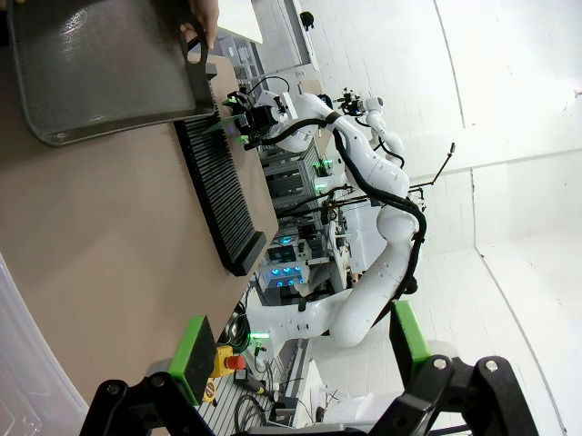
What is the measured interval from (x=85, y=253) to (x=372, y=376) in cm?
352.4

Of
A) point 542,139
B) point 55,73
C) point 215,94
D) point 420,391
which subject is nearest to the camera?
point 420,391

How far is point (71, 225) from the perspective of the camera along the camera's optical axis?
34.7cm

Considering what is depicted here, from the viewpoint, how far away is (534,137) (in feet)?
12.18

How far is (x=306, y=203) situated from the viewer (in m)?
2.56

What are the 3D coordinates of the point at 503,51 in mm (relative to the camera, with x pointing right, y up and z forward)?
(2838, 2293, 3322)

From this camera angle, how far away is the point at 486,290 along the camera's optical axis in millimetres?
3745

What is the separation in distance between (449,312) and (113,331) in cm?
409.9

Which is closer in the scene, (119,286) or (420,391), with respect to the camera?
(420,391)

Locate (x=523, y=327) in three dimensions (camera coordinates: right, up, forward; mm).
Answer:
(2622, -1181, 2934)

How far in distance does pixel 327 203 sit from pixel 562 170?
13.356 ft

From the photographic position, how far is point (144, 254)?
0.48m

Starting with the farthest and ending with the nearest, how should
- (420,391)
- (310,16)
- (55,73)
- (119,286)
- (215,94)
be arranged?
(310,16) → (215,94) → (119,286) → (55,73) → (420,391)

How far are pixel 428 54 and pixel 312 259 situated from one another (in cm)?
306.3

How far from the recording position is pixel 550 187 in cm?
394.4

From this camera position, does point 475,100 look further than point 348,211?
Yes

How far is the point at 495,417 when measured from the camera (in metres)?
0.08

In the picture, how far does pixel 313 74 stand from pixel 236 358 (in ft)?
12.67

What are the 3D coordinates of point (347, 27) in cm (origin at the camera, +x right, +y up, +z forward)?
(73.7, 252.5, 370.6)

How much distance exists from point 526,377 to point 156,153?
352.3cm

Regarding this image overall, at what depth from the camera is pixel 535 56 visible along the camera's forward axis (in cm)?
320.1

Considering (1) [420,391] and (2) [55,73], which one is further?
(2) [55,73]

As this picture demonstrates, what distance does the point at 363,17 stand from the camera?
3.60 m
